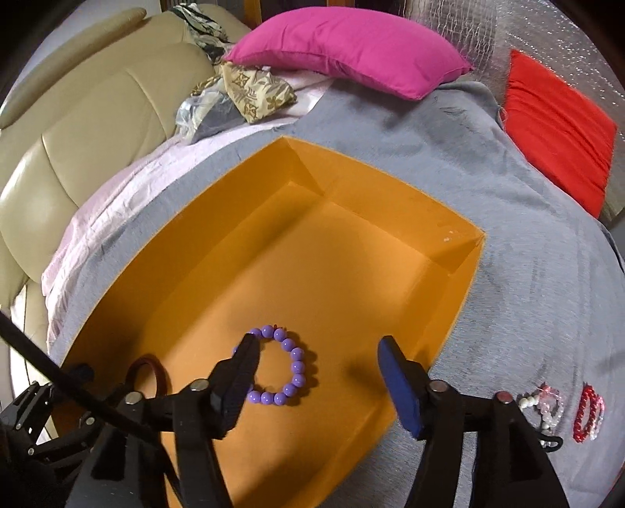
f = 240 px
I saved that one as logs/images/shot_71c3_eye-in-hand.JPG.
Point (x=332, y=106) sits 33.4 cm from the camera.
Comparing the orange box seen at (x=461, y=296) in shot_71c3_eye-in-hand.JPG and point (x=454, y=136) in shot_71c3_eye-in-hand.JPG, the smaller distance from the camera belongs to the orange box seen at (x=461, y=296) in shot_71c3_eye-in-hand.JPG.
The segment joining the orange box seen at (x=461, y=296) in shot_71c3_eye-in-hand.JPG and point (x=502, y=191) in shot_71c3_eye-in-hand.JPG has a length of 26.0 cm.
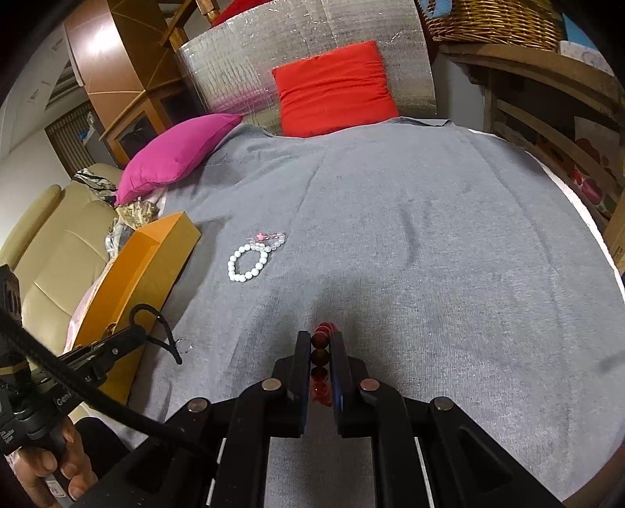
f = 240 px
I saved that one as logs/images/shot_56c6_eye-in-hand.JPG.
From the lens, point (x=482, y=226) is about 23.8 cm away.
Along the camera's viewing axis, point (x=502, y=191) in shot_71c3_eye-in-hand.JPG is 25.4 cm out.
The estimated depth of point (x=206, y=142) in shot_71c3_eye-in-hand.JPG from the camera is 35.2 cm.
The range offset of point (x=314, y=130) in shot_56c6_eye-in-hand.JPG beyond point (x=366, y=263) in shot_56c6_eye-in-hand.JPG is 41.9 cm.
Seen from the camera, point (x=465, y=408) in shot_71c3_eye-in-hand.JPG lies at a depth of 6.3 cm.
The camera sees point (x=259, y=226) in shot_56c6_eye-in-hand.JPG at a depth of 36.3 cm.
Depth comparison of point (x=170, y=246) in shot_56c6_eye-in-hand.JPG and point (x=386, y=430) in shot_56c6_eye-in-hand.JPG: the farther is point (x=170, y=246) in shot_56c6_eye-in-hand.JPG.
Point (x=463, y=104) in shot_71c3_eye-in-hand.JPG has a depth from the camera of 28.2 cm.
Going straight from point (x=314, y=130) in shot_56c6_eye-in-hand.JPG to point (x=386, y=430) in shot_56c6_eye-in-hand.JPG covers 79.9 cm.
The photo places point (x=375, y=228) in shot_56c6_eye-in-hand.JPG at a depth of 28.3 cm.
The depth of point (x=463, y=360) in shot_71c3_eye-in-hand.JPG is 15.8 cm.
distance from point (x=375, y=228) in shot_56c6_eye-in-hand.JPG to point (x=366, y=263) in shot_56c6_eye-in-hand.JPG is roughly 5.6 cm
